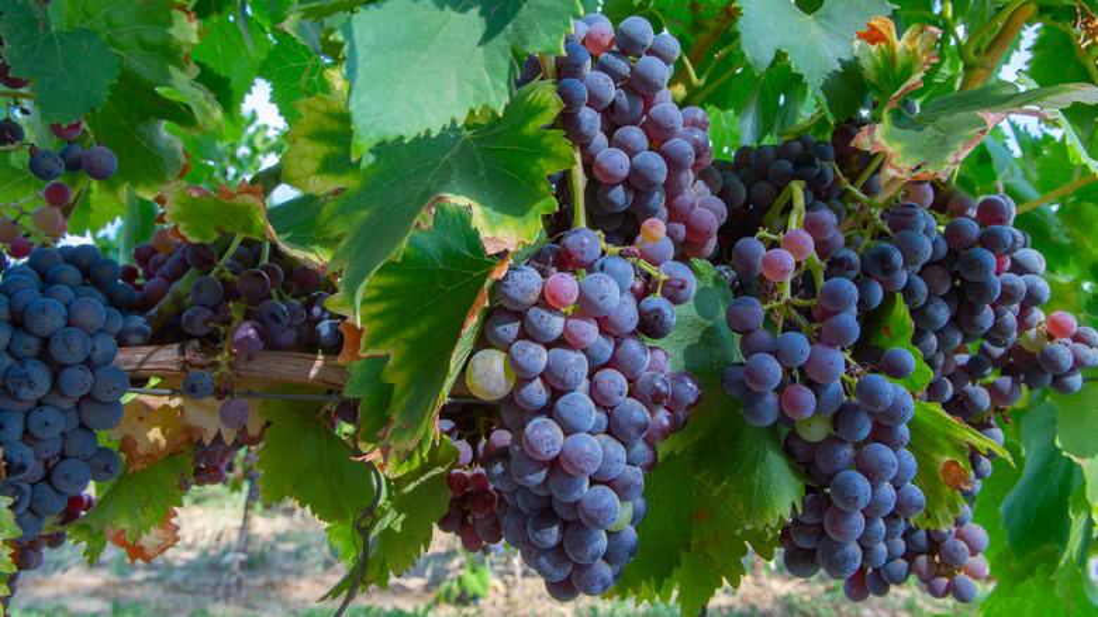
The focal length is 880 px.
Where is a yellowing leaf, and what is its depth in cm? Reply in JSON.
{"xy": [216, 212], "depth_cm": 42.6}
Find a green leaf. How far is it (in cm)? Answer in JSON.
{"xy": [453, 173], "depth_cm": 34.1}
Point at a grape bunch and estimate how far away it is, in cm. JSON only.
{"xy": [582, 403], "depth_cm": 33.6}
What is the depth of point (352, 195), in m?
0.341
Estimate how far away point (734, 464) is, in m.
0.382
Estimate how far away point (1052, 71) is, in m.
0.550
